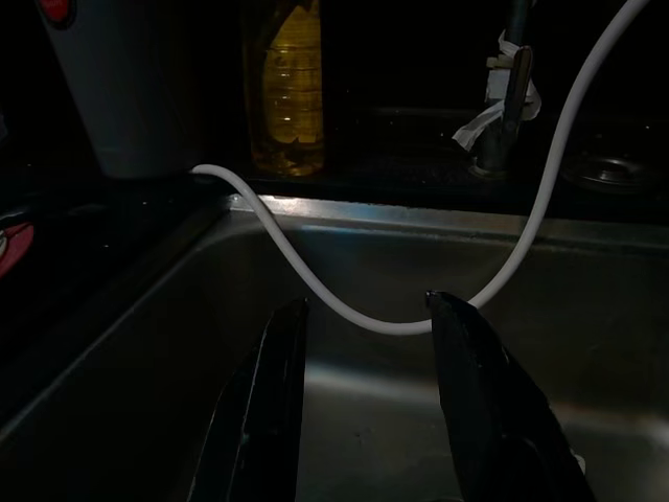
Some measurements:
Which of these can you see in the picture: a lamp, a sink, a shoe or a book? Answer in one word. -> Sink
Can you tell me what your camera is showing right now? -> In a dark scene, a white hose hangs in a curve over a basin between two dark gripper fingers, with a bottle of yellow liquid and a grey container behind it.
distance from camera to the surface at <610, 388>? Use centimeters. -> 39.1 cm
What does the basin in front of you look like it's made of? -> Metal, probably stainless steel
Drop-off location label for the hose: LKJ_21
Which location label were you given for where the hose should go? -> The hose should go to the location labelled LKJ_21.
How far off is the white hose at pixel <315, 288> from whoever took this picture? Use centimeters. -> 37.6 cm
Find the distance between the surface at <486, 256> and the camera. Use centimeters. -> 36.6 cm
